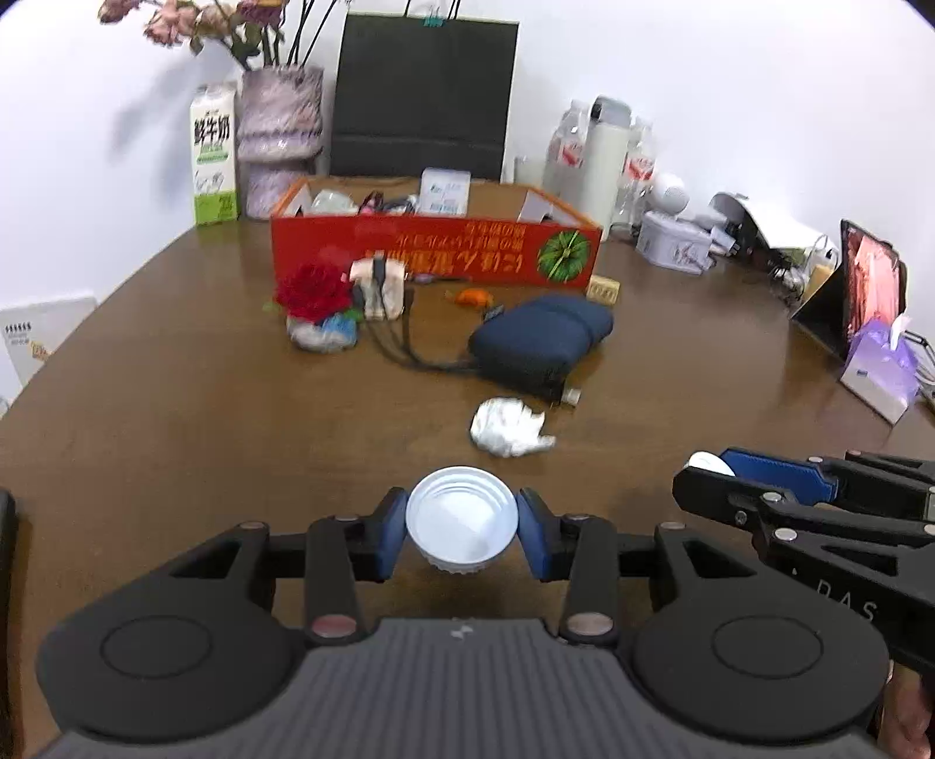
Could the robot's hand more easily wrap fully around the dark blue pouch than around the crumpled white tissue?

no

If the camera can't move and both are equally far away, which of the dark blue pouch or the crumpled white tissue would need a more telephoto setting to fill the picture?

the crumpled white tissue

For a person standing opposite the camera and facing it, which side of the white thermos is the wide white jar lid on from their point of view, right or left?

right

